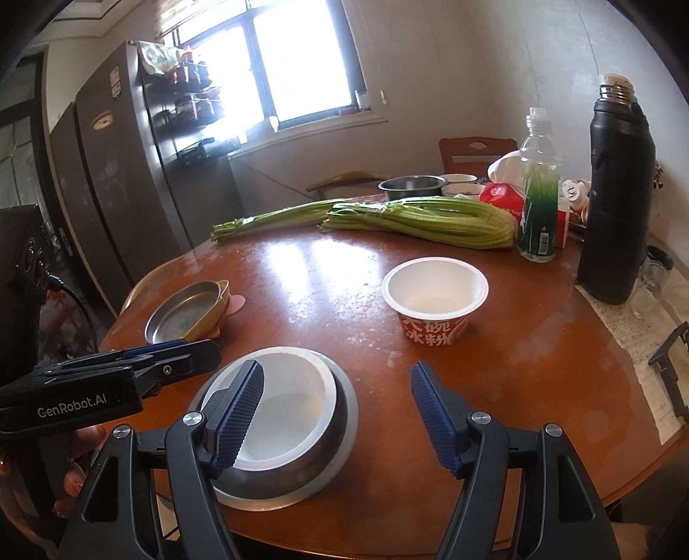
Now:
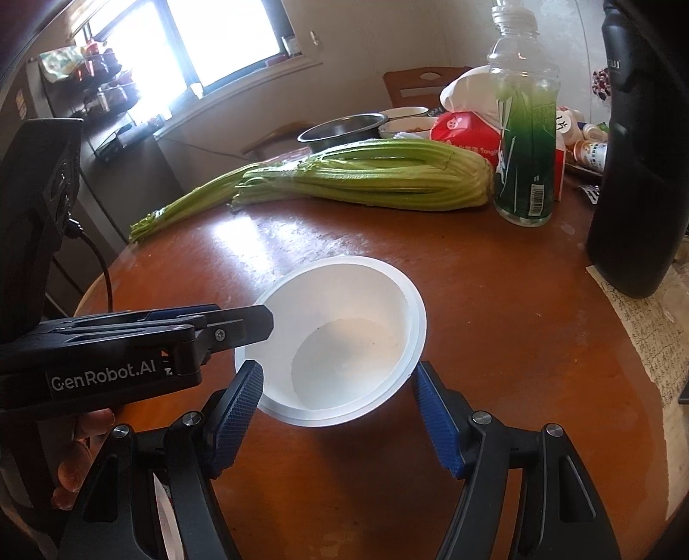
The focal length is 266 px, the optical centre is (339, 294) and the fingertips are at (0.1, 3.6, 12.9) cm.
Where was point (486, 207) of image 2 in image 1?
[512, 248]
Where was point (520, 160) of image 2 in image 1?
[534, 217]
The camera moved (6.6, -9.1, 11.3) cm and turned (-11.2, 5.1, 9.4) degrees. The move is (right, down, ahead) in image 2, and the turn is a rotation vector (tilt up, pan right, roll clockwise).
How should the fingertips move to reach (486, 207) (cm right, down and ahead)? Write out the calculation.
Match in image 1: (512, 248)
Lens distortion: too large to triangulate
Depth by eye: about 25.4 cm
Right of the camera: about 16.5 cm
Down from the camera: about -9.8 cm
Offset = (right, down, depth) - fingertips = (16.5, -9.8, 25.4) - (0.1, 3.6, 12.9) = (16.4, -13.4, 12.5) cm
If I closed now, would that point be between the fingertips? no
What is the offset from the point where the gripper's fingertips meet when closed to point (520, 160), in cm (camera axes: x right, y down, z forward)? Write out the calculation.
Match in image 1: (534, 217)
Lens distortion: too large to triangulate
Depth by eye: about 17.6 cm
Right of the camera: about 16.3 cm
Down from the camera: about -12.1 cm
Offset = (right, down, depth) - fingertips = (16.3, -12.1, 17.6) - (0.1, 3.6, 12.9) = (16.2, -15.7, 4.7) cm
If I closed now, would that point be between the fingertips? no
